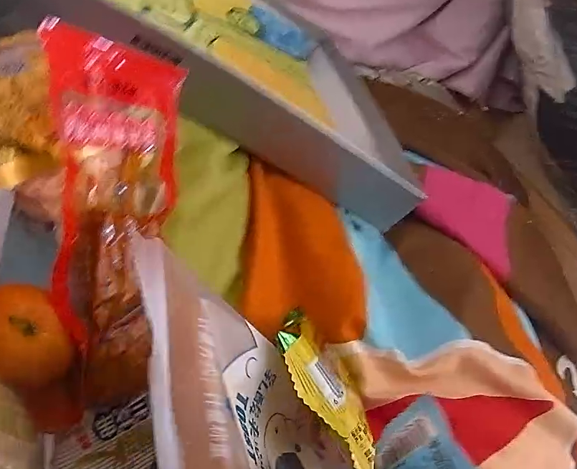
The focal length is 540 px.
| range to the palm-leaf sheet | palm-leaf sheet not found |
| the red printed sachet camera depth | 18 centimetres |
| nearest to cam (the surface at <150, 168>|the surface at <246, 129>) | the surface at <150, 168> |
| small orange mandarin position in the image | <20, 332> |
